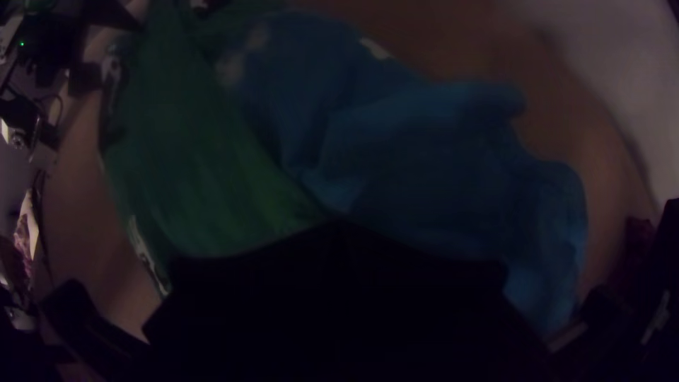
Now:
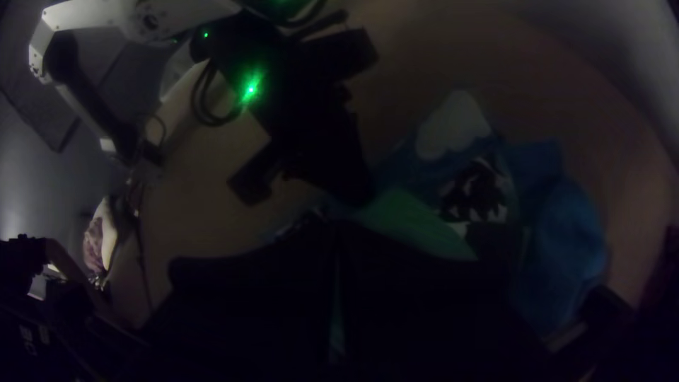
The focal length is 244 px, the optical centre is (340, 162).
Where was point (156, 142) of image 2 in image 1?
[53, 123]
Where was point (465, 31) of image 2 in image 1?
out of view
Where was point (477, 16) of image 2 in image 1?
out of view
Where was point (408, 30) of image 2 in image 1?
out of view
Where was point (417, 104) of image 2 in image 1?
hidden
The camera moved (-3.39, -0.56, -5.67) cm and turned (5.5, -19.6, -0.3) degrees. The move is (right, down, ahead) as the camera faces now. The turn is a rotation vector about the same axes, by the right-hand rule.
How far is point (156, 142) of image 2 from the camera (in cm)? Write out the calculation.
In image 1: (53, 123)
Lens distortion: too large to triangulate
Depth by eye: about 46.8 cm
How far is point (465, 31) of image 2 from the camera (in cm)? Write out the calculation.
In image 1: out of view, so can't triangulate
Depth by eye: about 27.4 cm
